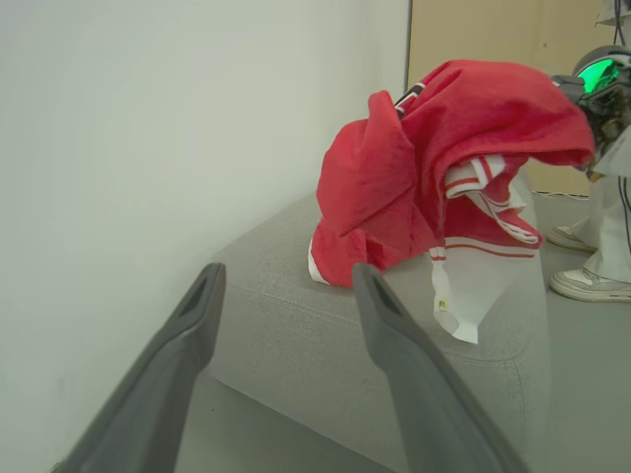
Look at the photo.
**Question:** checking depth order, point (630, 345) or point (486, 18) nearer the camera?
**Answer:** point (630, 345)

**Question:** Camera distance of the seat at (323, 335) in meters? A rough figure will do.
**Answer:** About 0.43m from the camera.

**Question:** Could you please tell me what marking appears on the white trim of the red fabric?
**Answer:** Red stripes.

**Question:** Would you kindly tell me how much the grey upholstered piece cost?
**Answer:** Sorry, the photo can't show that.

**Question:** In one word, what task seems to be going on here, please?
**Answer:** Folding

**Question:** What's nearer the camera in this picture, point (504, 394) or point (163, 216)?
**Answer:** Point (504, 394), I think.

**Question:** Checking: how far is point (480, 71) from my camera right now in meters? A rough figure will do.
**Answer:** The camera is 0.20m from point (480, 71).

